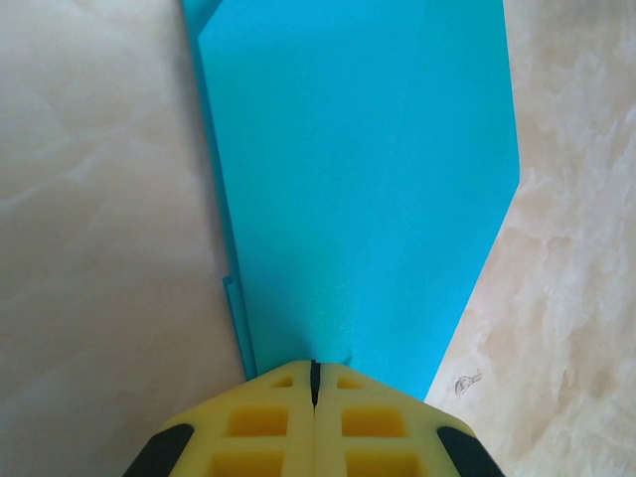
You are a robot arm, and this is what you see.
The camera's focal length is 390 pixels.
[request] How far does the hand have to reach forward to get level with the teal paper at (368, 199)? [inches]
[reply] 0.9 in along the approach axis.
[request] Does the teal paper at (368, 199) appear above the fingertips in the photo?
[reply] Yes.
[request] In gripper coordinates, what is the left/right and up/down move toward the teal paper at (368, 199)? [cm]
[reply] The gripper should go 1.3 cm to the right and 3.9 cm up.
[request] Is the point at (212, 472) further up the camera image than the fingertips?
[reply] No.
